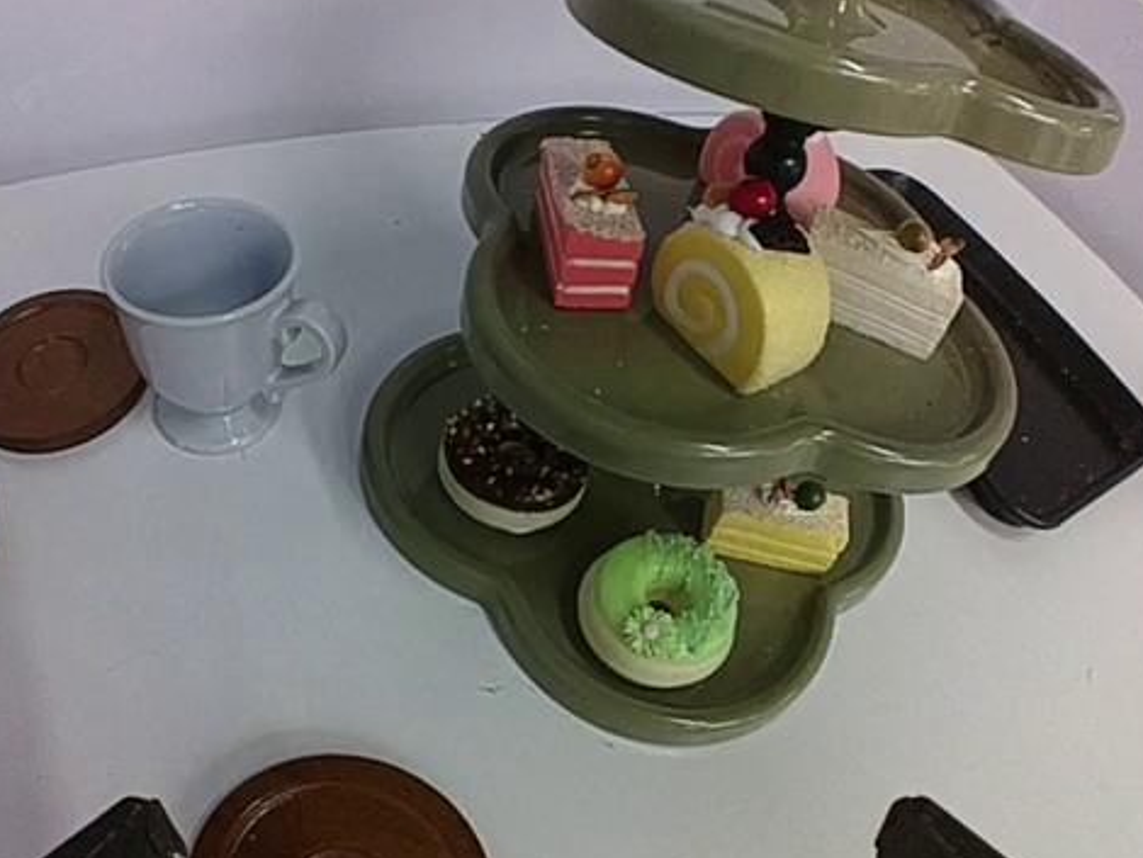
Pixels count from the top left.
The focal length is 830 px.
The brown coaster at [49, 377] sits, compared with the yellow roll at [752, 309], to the left in the photo.
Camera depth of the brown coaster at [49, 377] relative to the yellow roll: farther.
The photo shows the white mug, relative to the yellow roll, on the left.
